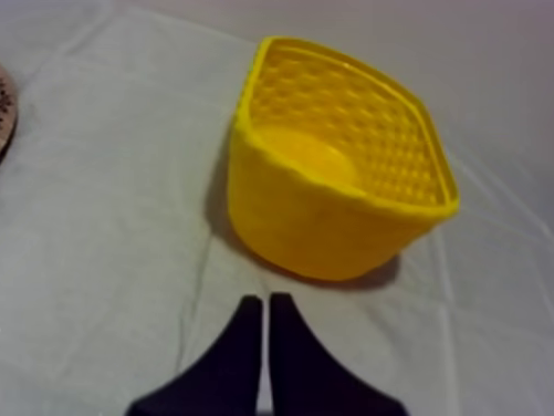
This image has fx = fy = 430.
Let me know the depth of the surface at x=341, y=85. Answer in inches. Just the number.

17.0

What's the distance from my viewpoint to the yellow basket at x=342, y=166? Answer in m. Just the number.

0.453

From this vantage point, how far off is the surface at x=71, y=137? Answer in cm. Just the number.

36.3

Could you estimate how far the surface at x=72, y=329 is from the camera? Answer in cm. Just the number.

24.8

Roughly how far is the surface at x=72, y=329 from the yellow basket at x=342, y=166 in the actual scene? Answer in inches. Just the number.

12.3

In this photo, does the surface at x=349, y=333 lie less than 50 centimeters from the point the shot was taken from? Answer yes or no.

Yes

